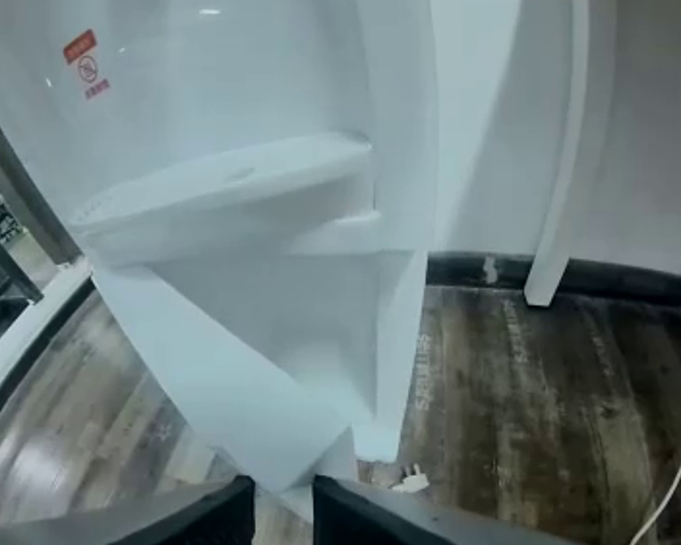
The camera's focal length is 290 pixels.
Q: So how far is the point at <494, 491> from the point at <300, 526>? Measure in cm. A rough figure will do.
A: It comes to 31 centimeters.
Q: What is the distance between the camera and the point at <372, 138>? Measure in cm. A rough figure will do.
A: 14 centimeters or so.
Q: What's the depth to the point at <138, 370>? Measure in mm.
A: Estimated at 609 millimeters.
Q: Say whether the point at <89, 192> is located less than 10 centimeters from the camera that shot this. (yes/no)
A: no
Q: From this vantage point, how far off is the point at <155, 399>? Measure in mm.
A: The camera is 538 millimeters from the point at <155, 399>.
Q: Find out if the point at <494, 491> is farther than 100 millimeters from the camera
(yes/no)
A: yes
